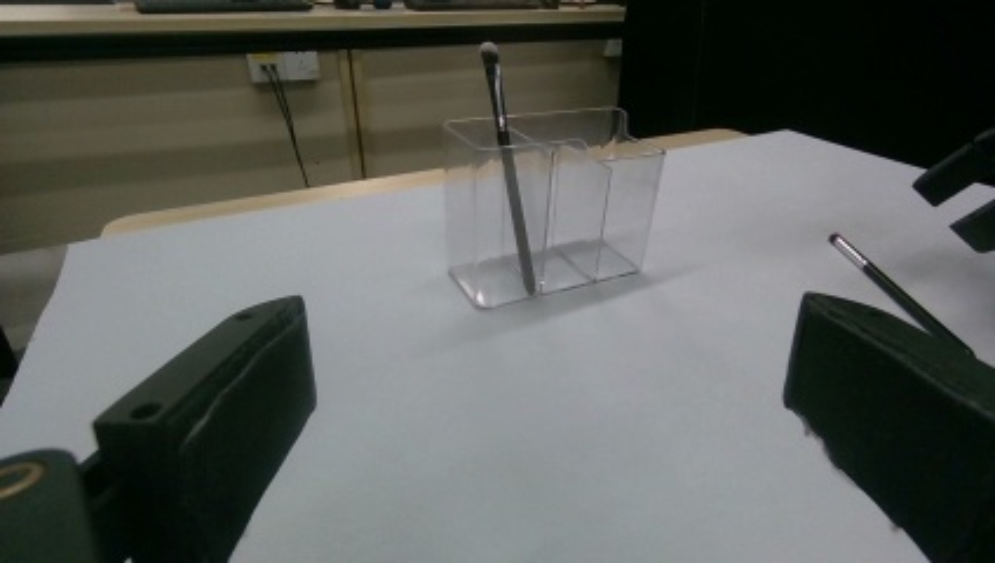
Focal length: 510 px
the holder width - 13 cm
depth to the slim dark pen near x=885, y=287 - 34 cm
the holder near x=590, y=170 / the slim dark pen near x=885, y=287 distance - 22 cm
